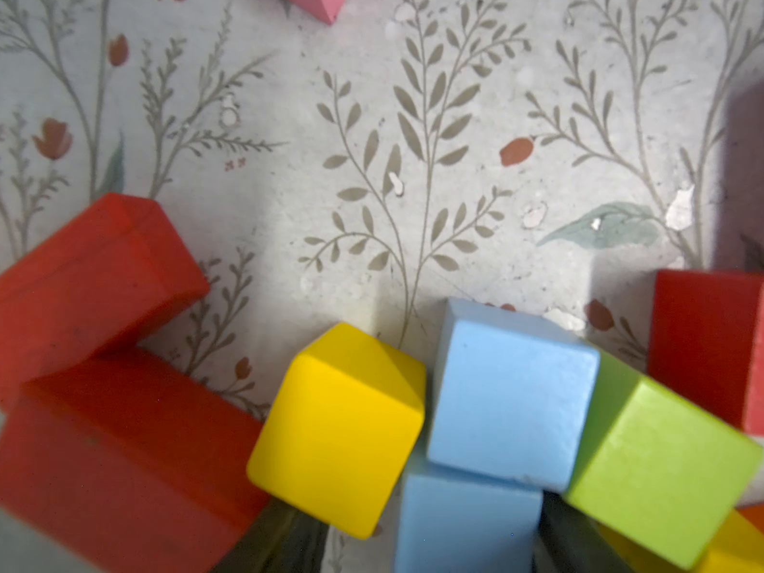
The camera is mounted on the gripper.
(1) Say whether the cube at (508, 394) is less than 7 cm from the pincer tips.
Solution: yes
